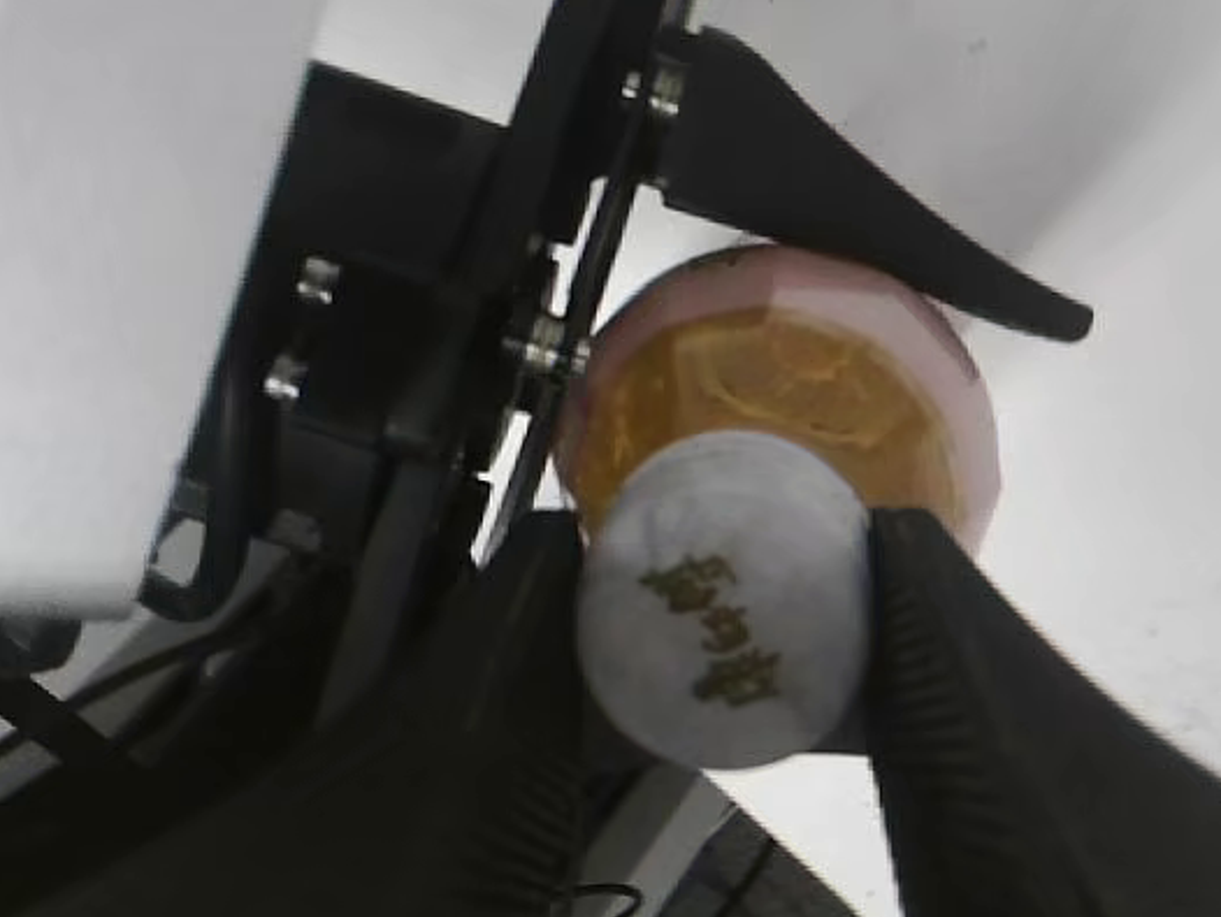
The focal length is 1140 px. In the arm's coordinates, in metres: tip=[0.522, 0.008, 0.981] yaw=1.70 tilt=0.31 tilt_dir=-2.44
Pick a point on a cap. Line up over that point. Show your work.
Cap: pixel (725, 597)
Going straight down, the gripper lands at: (730, 593)
Offset right in the picture: about 0.002 m
Offset up in the picture: about 0.005 m
Picture right, in the arm's axes = (cos(yaw), sin(yaw)) = (cos(1.70), sin(1.70)) = (-0.129, 0.992)
Picture up, in the arm's axes = (-sin(yaw), cos(yaw)) = (-0.992, -0.129)
Move = offset right * picture right + offset up * picture up = 0.002 * (-0.129, 0.992) + 0.005 * (-0.992, -0.129) = (-0.005, 0.001) m
New position = tip + move = (0.522, 0.008) + (-0.005, 0.001) = (0.517, 0.009) m
Length of the move = sqrt((-0.005)^2 + 0.001^2) = 0.005 m
Lined up already (within 0.02 m)? 0.005 < 0.02, so yes
